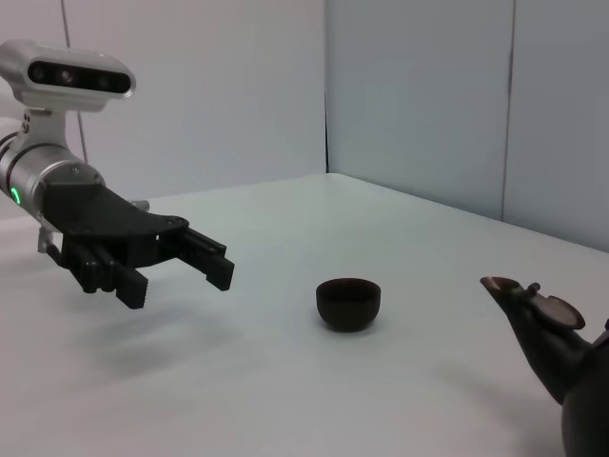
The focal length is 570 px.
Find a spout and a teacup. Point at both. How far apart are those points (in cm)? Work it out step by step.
Spout: pixel (534, 323), depth ≈ 29.1 cm
Teacup: pixel (349, 301), depth ≈ 46.5 cm
Gap across the image ≈ 8.1 cm
Depth gap = 46.5 - 29.1 = 17.4 cm
Distance = √(gap across the image² + depth gap²) = √(8.1² + 17.4²) = 19.2 cm
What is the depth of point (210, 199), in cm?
86.4
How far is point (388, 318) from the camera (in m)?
0.47
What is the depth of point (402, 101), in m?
0.82
